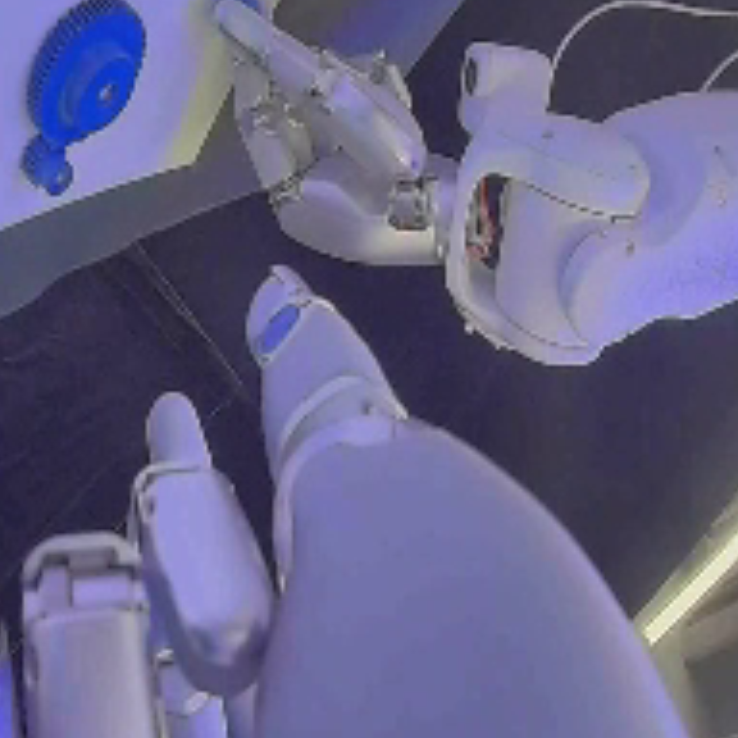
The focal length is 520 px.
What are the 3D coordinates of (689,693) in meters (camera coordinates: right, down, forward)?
(1.663, 1.220, 2.126)

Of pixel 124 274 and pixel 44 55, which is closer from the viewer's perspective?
pixel 44 55

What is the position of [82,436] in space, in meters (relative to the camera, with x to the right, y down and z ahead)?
(-0.446, 0.071, 0.733)

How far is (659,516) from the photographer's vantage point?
1.07 m

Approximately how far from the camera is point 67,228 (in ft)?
0.95

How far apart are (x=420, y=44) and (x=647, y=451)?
0.81 m

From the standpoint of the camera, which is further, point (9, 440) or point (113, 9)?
point (9, 440)

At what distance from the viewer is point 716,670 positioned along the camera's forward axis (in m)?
2.11

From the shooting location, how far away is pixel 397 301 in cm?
102.6

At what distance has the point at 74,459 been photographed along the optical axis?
71.1 cm

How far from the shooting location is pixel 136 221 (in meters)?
0.37

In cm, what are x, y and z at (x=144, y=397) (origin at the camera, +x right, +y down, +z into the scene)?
(-38.7, 3.1, 84.7)

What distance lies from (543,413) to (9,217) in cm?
99.3

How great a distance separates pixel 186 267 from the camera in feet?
3.25

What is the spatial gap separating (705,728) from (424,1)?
2.85 meters

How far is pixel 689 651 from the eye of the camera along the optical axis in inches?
85.00

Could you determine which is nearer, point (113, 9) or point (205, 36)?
point (113, 9)

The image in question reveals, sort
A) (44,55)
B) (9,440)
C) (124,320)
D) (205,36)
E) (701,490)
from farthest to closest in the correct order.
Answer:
(701,490) → (124,320) → (9,440) → (205,36) → (44,55)

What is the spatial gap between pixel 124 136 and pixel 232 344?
0.75m

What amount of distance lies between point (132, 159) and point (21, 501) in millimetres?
528

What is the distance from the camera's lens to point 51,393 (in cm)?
71.3

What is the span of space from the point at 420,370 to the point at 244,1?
2.699 ft

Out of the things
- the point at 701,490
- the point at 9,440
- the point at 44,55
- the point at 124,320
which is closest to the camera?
the point at 44,55
